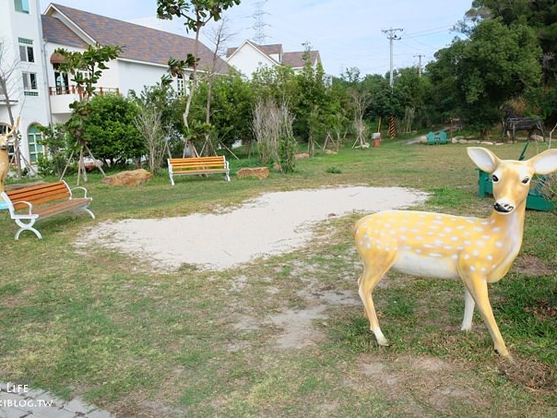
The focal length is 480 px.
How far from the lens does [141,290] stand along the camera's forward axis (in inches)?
194

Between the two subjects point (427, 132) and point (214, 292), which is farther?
point (427, 132)

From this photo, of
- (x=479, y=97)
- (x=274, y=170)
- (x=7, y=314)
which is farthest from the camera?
(x=479, y=97)

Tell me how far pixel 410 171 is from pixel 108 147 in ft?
34.0

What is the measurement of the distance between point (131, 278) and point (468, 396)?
369cm

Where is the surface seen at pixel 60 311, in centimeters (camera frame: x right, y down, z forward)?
(-203, 95, 437)

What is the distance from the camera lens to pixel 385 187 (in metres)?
11.1

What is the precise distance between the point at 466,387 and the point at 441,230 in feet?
3.42

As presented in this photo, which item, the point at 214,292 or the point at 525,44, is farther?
the point at 525,44

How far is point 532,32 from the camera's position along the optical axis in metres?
24.0

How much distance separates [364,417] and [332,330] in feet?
3.82

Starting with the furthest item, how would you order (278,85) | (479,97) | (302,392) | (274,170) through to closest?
(479,97) > (278,85) > (274,170) > (302,392)

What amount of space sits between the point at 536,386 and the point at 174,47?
32.9 meters

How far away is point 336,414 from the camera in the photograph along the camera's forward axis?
9.12 feet

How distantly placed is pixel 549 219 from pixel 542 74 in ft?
69.7

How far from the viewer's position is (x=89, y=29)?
25.7 metres

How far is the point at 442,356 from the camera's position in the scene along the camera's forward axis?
3.37m

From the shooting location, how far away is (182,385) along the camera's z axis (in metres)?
3.12

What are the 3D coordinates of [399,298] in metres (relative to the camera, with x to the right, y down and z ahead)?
(1.14, 0.84, 4.51)

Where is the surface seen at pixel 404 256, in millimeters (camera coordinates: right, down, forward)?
(899, 343, 3428)

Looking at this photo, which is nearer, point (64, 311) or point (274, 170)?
point (64, 311)

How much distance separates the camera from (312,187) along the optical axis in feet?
38.1

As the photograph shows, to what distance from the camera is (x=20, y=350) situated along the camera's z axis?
3.65m
